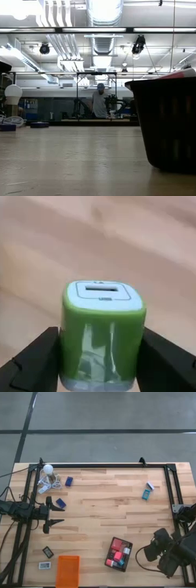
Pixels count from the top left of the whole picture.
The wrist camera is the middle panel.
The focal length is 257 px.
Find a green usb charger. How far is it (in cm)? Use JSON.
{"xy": [102, 337], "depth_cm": 8.3}
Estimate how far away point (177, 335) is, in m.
0.231
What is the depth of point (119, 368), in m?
0.088
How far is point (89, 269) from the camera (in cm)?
24.2
